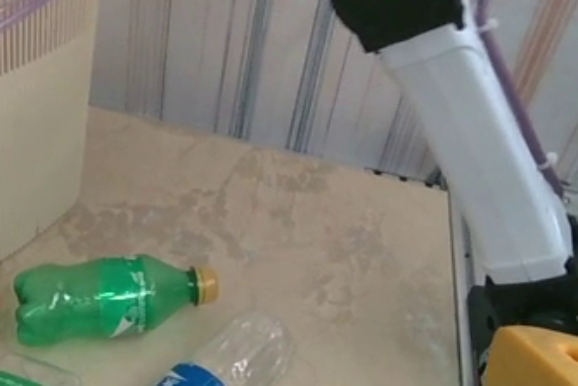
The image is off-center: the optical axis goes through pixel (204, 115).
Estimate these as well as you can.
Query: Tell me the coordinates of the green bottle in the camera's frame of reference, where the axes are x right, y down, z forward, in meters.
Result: (-0.076, 0.138, 0.514)
